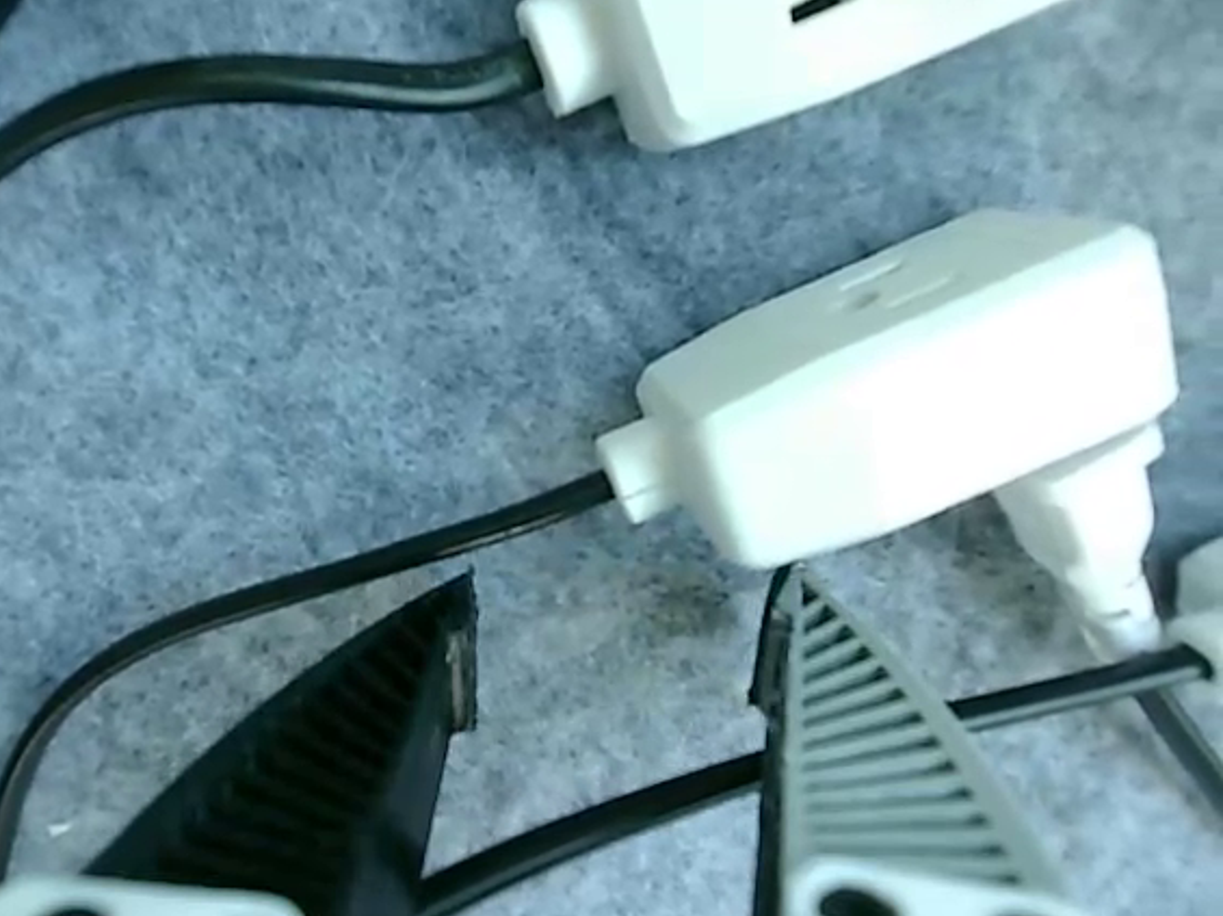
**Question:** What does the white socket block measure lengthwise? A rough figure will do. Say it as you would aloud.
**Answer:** Six centimetres.

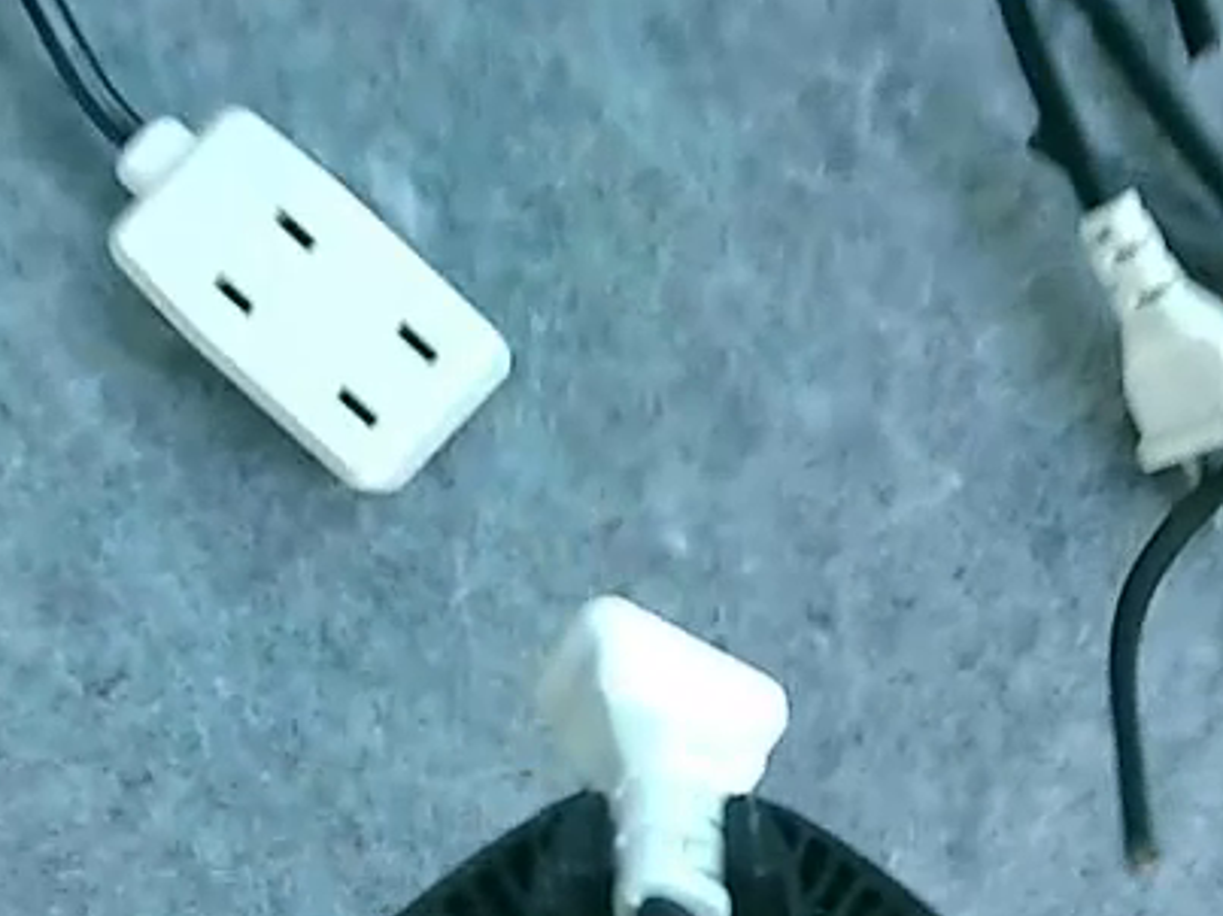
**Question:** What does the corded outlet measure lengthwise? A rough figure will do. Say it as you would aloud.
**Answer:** Six centimetres.

